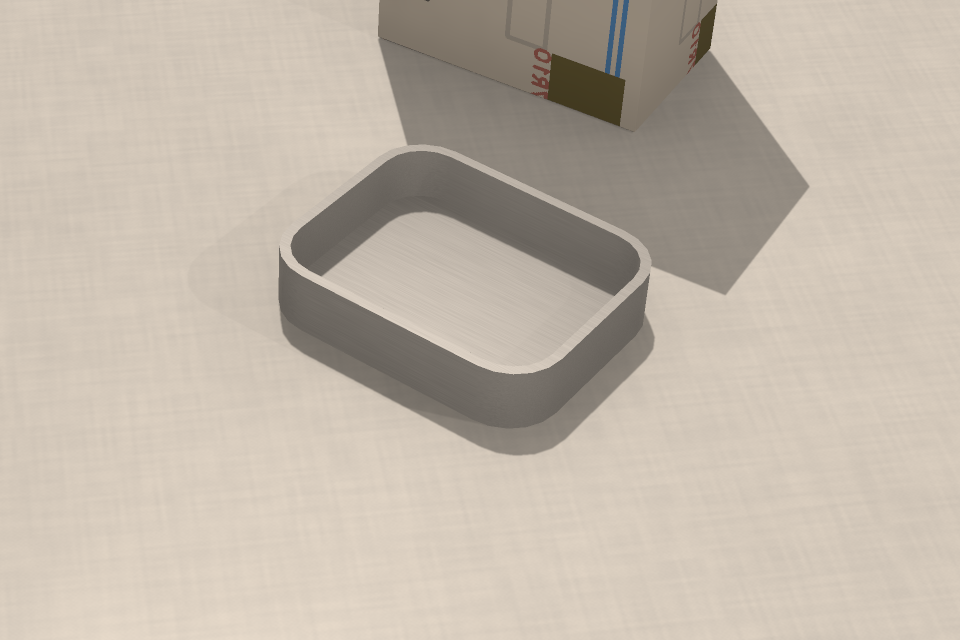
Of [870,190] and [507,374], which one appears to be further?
[870,190]

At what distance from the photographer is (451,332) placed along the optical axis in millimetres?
680

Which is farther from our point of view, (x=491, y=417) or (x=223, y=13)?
(x=223, y=13)

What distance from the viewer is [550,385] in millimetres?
651

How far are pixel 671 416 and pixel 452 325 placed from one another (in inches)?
2.70

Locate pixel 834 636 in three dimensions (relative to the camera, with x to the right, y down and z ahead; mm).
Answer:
(90, 80, 605)

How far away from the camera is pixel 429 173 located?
722mm

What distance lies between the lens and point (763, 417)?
666 millimetres

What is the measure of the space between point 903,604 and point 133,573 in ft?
0.65

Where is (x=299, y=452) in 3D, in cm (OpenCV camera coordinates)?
(-4.9, 3.6, 64.3)

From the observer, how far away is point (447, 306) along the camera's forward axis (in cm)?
68.9

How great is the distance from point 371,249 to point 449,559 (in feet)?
0.41

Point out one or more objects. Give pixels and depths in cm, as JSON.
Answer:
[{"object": "tray", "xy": [464, 284], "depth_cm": 69.7}]

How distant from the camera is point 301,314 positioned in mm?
678

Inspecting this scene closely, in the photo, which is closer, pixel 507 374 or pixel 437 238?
pixel 507 374

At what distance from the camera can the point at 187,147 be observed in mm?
744

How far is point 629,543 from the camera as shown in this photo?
0.62 metres

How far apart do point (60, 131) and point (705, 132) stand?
8.04 inches
